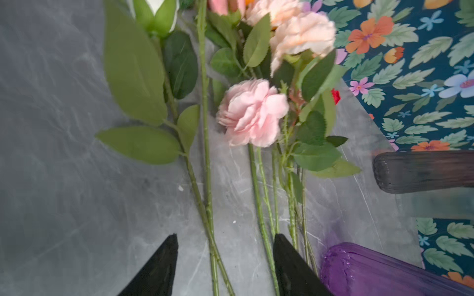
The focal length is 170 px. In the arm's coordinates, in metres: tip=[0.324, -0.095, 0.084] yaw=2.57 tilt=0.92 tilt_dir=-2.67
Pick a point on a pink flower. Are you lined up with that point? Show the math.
Pink flower: at (252, 107)
Spot straight below the gripper: (182, 229)
Offset right in the picture ≈ 0.039 m
Offset up in the picture ≈ 0.101 m
Picture right, in the arm's axes = (cos(yaw), sin(yaw)) = (cos(2.57), sin(2.57)) = (-0.841, 0.541)
Picture up, in the arm's axes = (-sin(yaw), cos(yaw)) = (-0.541, -0.841)
Move = offset right · picture right + offset up · picture up = 0.039 · (-0.841, 0.541) + 0.101 · (-0.541, -0.841) = (-0.087, -0.064) m
Target = tip + move = (0.324, -0.095) + (-0.087, -0.064) = (0.237, -0.159) m
Distance to move = √((-0.087)² + (-0.064)²) = 0.108 m
Lined up (within 0.02 m)? 0.108 ≥ 0.02, so no
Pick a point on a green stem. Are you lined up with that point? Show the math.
Green stem: at (262, 170)
Spot straight below the gripper: (182, 229)
Offset right in the picture ≈ 0.101 m
Offset up in the picture ≈ 0.059 m
Picture right, in the arm's axes = (cos(yaw), sin(yaw)) = (cos(2.57), sin(2.57)) = (-0.841, 0.541)
Picture up, in the arm's axes = (-sin(yaw), cos(yaw)) = (-0.541, -0.841)
Move = offset right · picture right + offset up · picture up = 0.101 · (-0.841, 0.541) + 0.059 · (-0.541, -0.841) = (-0.117, 0.005) m
Target = tip + move = (0.324, -0.095) + (-0.117, 0.005) = (0.207, -0.090) m
Distance to move = √((-0.117)² + 0.005²) = 0.117 m
Lined up (within 0.02 m)? 0.117 ≥ 0.02, so no
